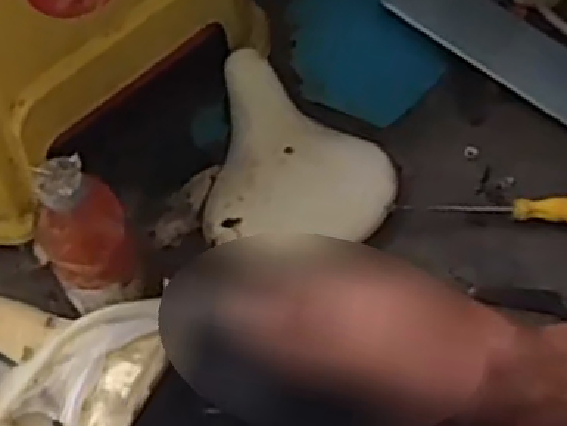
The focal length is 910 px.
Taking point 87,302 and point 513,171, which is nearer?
point 87,302

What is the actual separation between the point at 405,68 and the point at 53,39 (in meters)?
0.370

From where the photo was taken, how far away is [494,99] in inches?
35.73

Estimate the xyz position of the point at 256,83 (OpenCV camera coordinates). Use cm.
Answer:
(-2.5, -11.9, 83.7)

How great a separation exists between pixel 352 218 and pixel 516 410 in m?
0.452

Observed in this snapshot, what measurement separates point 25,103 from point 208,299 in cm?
39.3

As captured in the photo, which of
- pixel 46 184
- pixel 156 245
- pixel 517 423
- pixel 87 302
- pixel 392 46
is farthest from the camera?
pixel 392 46

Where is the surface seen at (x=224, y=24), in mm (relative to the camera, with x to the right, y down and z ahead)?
(-54, -172, 826)

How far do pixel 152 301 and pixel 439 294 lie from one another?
37.9 cm

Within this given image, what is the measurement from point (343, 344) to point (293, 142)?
469 millimetres

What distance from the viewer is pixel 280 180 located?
806 millimetres

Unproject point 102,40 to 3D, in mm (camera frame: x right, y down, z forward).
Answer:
(-148, -141, 733)

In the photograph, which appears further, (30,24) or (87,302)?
(87,302)

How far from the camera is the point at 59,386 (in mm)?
714

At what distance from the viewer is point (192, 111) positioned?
0.837 m

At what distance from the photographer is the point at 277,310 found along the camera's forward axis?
0.376 m

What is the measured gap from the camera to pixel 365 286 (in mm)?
389

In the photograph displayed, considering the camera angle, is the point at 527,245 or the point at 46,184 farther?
the point at 527,245

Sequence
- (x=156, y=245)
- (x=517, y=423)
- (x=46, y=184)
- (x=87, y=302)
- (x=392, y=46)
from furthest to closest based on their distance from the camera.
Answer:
(x=392, y=46)
(x=156, y=245)
(x=87, y=302)
(x=46, y=184)
(x=517, y=423)

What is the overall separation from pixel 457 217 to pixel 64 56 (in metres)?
0.382

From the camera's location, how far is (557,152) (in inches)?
35.31

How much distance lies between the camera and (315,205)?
806mm

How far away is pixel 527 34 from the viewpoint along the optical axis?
930 millimetres
